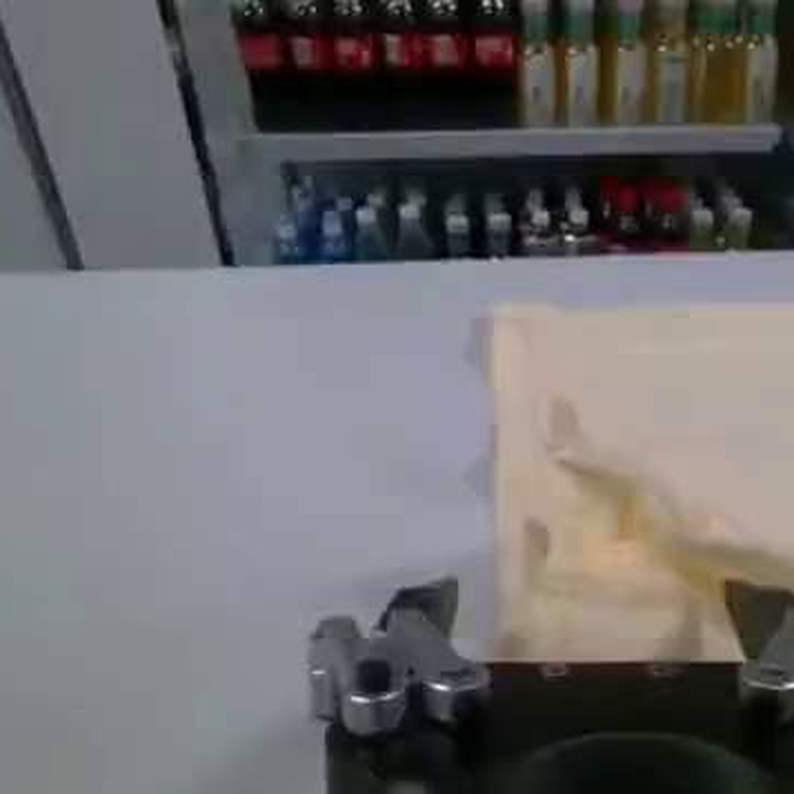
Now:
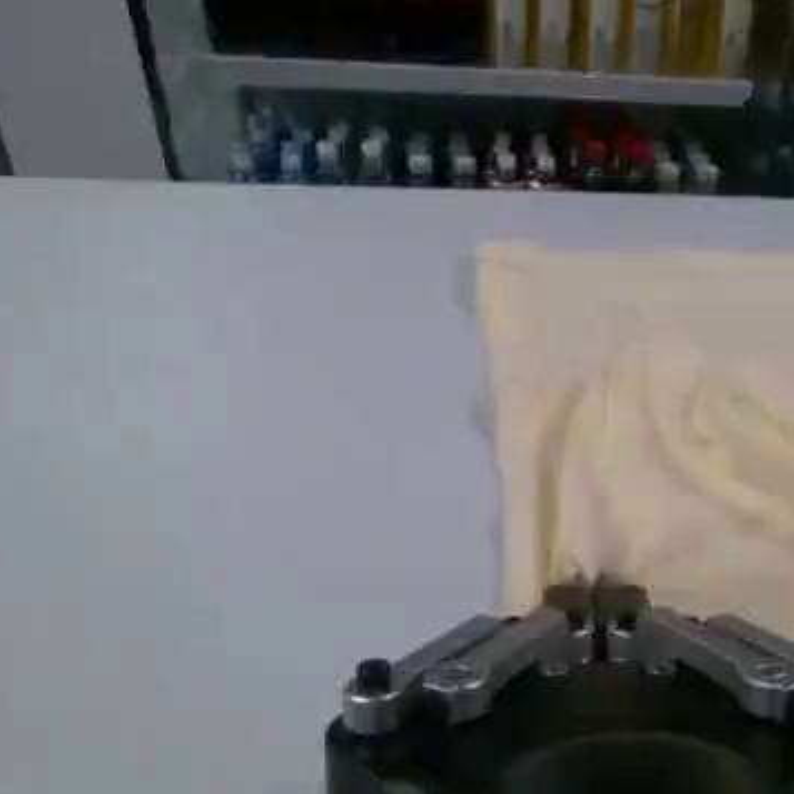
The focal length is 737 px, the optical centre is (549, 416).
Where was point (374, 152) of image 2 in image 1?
[412, 215]
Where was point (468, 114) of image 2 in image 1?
[502, 173]
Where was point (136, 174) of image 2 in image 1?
[189, 246]
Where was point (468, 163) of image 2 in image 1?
[502, 220]
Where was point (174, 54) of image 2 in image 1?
[223, 135]
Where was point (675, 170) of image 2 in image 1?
[707, 215]
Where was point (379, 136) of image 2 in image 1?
[416, 200]
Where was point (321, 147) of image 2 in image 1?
[361, 213]
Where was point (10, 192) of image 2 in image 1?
[60, 288]
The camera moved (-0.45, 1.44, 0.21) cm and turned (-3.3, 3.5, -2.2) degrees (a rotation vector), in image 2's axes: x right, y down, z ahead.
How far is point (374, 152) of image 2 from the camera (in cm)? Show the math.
Match in image 1: (412, 215)
Lens distortion: small
Without the rotation = (412, 215) rotated by (3.3, -3.5, 2.2) degrees = (371, 159)
Disparity in y = 159 - 152 = 7 px, too small to triangulate
Depth by eye ≈ 122.0 cm
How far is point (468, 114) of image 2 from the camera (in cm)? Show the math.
Match in image 1: (502, 173)
Lens distortion: small
Without the rotation = (502, 173) rotated by (3.3, -3.5, 2.2) degrees = (466, 121)
Disparity in y = 121 - 114 = 7 px, too small to triangulate
Depth by eye ≈ 138.8 cm
